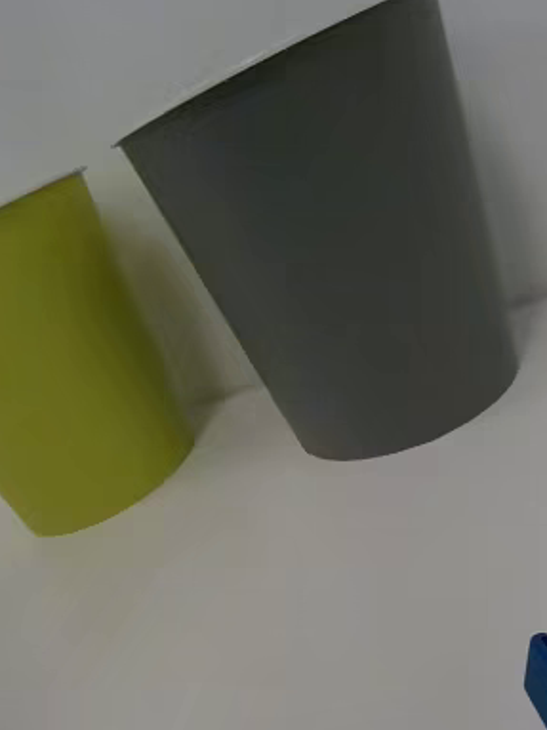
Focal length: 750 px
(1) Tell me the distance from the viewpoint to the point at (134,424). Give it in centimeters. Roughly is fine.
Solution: Estimated at 56 centimeters.
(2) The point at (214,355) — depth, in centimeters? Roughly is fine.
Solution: Looks like 69 centimeters.
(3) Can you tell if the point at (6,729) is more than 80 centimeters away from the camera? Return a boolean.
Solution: false
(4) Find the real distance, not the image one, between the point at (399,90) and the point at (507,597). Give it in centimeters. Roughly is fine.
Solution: ~25 centimeters
